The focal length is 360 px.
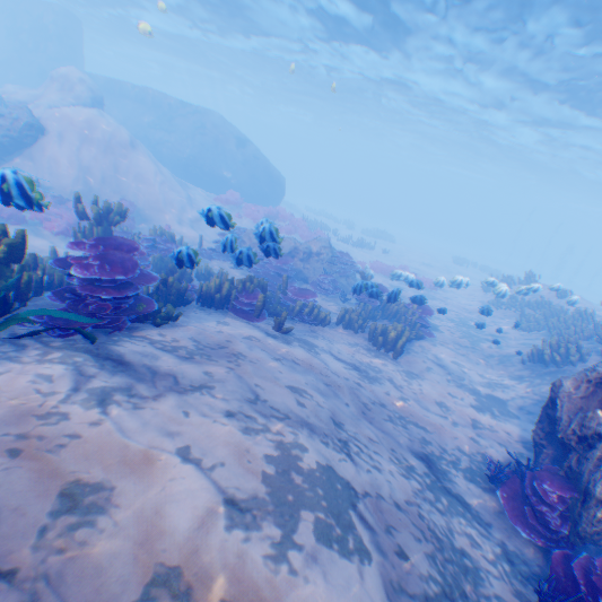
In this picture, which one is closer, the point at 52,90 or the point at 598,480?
the point at 598,480

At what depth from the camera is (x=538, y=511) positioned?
515 centimetres

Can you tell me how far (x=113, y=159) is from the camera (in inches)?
680

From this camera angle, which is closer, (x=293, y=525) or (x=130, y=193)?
(x=293, y=525)

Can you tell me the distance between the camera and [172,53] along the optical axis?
45.4m

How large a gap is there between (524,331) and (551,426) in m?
10.6

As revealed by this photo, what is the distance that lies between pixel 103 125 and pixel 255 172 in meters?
12.1

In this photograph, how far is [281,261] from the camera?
1349 cm

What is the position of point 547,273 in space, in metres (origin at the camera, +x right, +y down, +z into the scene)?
(44.44, -4.73, 63.16)

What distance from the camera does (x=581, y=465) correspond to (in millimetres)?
4958

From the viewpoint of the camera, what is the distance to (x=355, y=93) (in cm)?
3692

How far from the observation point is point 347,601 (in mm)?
2408

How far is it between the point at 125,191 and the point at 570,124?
30.5m

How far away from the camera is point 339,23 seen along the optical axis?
2245 cm

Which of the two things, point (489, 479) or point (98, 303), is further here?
point (489, 479)

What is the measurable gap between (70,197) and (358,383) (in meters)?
15.3

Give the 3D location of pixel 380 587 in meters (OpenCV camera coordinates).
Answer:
(0.63, 2.28, 2.71)

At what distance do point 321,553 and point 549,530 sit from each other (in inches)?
177

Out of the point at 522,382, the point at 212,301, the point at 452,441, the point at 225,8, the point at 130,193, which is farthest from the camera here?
the point at 225,8

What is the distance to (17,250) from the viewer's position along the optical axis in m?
5.53

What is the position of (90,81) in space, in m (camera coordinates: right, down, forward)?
(-12.45, -12.97, 23.13)

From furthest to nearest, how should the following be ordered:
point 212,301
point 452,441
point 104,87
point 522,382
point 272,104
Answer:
point 272,104, point 104,87, point 522,382, point 212,301, point 452,441

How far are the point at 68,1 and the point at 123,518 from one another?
164 ft
